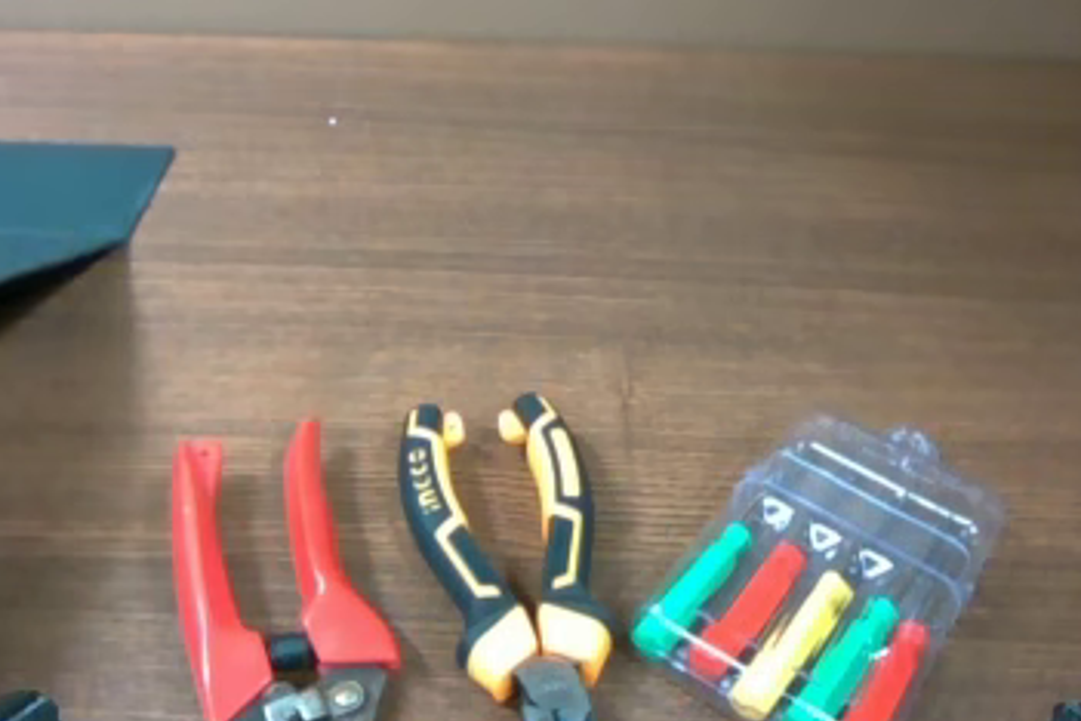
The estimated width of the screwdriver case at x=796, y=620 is 0.07 m.
